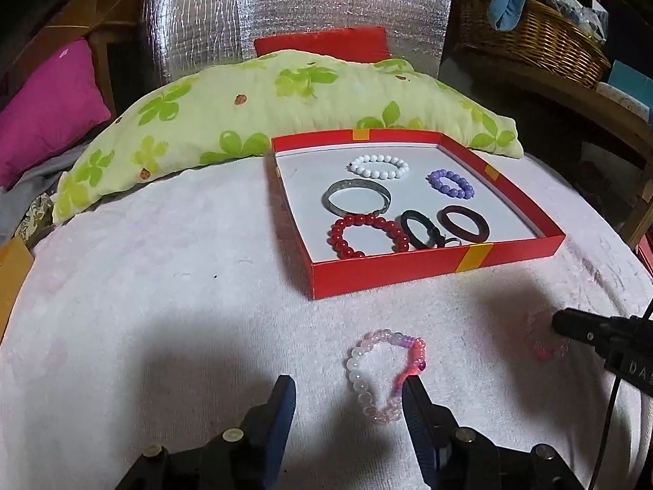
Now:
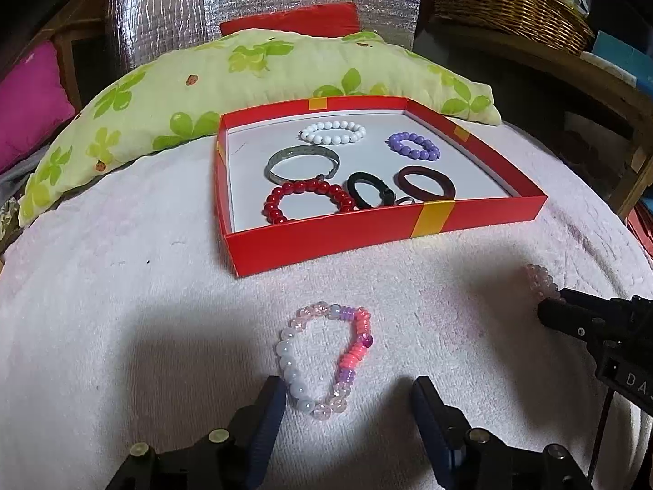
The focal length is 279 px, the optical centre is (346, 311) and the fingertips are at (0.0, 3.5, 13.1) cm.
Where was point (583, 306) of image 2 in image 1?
[592, 317]
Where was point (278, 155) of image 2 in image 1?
[334, 186]
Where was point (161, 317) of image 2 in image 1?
[235, 329]
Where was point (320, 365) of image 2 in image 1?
[381, 380]
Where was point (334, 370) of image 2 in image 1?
[391, 386]
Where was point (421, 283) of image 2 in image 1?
[465, 312]
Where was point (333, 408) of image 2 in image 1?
[391, 417]
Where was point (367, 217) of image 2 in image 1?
[424, 256]
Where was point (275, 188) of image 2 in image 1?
[338, 220]
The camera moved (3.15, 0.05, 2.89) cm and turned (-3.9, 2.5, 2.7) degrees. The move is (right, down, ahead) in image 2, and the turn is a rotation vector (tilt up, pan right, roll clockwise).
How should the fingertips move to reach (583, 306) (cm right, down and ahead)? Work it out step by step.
Same point in image 1: (592, 317)
Lens distortion: too large to triangulate
Estimated depth ~ 13.7 cm
Right of the camera ~ 15.9 cm
Down from the camera ~ -0.3 cm
Offset = (right, down, depth) - fingertips = (15.9, -0.3, 13.7) - (0.0, 3.5, 13.1) = (15.9, -3.8, 0.6) cm
Between the fingers? no
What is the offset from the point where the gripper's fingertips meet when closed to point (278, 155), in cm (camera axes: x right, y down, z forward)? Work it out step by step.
Same point in image 1: (334, 186)
Lens distortion: too large to triangulate
Estimated depth ~ 22.0 cm
Right of the camera ~ -6.1 cm
Down from the camera ~ -14.2 cm
Offset = (right, down, depth) - fingertips = (-6.1, -14.2, 22.0) - (0.0, 3.5, 13.1) = (-6.1, -17.7, 8.9) cm
Between the fingers? no
